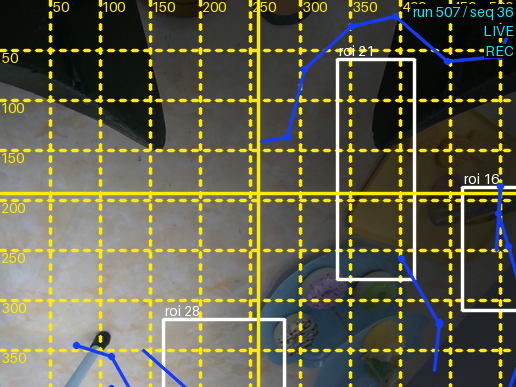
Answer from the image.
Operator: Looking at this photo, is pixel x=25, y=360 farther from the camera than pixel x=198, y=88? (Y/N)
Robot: Y.
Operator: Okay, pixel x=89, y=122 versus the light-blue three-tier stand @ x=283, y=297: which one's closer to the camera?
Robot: Between pixel x=89, y=122 and the light-blue three-tier stand @ x=283, y=297, the one more in the foreground is pixel x=89, y=122.
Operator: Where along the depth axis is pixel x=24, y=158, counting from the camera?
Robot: The distance between the lens and pixel x=24, y=158 is 0.332 m.
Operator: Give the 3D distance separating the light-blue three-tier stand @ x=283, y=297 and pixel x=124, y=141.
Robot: Between the light-blue three-tier stand @ x=283, y=297 and pixel x=124, y=141, the distance is 0.313 m.
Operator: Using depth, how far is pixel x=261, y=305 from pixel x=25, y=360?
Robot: Going straight from pixel x=261, y=305 to pixel x=25, y=360 covers 0.320 m.
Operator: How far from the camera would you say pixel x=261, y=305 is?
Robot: Seen from the camera, pixel x=261, y=305 lies at a depth of 0.529 m.
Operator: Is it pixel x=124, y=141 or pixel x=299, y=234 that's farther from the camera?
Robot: For pixel x=124, y=141 versus pixel x=299, y=234, the deeper object is pixel x=299, y=234.
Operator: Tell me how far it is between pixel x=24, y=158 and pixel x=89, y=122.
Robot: Taking depth into account, pixel x=24, y=158 and pixel x=89, y=122 are 0.071 m apart.
